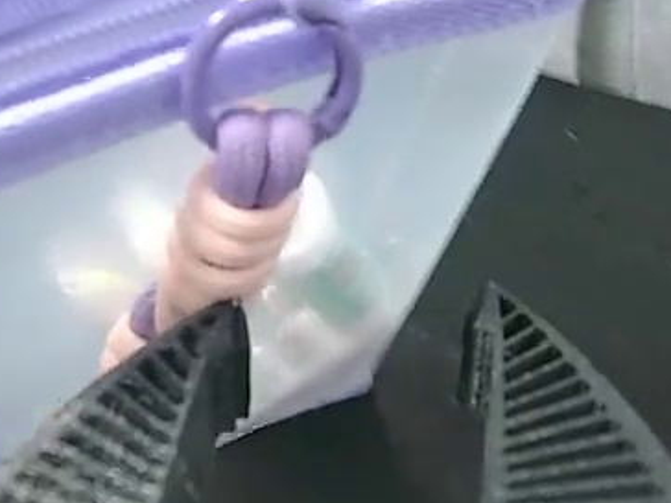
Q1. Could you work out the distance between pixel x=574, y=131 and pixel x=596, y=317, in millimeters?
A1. 110 millimetres.

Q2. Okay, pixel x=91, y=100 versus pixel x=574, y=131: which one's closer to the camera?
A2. Pixel x=91, y=100.

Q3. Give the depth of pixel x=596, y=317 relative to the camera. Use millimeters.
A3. 323 millimetres.

